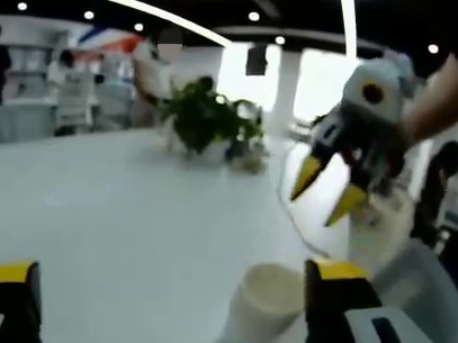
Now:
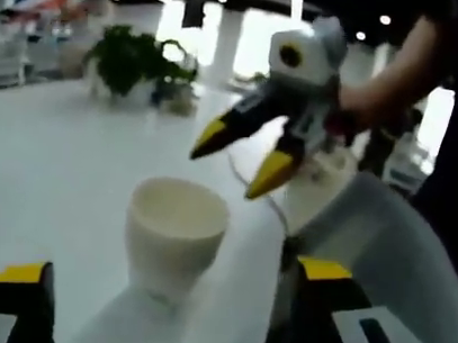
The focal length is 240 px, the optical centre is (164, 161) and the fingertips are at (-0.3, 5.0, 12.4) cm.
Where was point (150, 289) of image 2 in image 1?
[228, 342]
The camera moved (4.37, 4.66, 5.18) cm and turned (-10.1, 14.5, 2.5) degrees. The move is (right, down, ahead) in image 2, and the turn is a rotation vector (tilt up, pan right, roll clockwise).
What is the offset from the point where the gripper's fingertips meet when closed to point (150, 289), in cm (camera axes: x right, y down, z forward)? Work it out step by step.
Same point in image 1: (228, 342)
Lens distortion: too large to triangulate
Depth by eye ≈ 17.2 cm
Right of the camera ≈ -1.2 cm
Down from the camera ≈ 10.2 cm
From the fingertips = (right, down, depth) - fingertips = (-1.2, 10.2, 17.2) - (-0.3, 5.0, 12.4) = (-0.9, 5.2, 4.8) cm
Is that point where the fingertips would close? no
